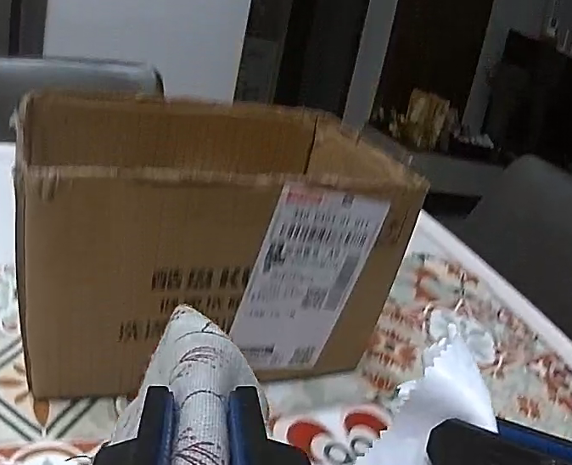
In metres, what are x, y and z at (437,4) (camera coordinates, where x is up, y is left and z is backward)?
(1.218, -0.847, -2.546)

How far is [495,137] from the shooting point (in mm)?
2840

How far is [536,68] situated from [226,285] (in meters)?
3.129

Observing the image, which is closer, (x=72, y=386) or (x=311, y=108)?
(x=72, y=386)

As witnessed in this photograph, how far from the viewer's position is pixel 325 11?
10.479ft

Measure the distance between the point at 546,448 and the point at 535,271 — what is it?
0.528 m

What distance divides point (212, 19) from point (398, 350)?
1281mm

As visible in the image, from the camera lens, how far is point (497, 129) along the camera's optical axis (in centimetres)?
282.4

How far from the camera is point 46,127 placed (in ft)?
1.089

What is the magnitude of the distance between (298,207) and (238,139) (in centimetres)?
14.3

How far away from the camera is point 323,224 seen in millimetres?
289

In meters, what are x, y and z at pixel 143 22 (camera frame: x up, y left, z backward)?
(0.599, 0.380, -1.351)

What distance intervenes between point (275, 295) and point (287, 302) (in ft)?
0.035

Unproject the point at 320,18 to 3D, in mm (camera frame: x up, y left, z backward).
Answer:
(1412, -263, -3255)

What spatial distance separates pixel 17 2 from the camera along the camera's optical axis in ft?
3.962

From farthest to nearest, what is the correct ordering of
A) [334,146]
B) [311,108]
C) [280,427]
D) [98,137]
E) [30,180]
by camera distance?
[311,108], [334,146], [98,137], [280,427], [30,180]

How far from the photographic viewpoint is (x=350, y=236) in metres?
0.301

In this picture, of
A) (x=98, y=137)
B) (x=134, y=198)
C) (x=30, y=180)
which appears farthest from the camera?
(x=98, y=137)

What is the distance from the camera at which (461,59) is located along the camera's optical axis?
9.119 ft

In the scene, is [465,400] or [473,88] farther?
[473,88]

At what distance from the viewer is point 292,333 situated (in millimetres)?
325

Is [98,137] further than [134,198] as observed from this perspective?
Yes
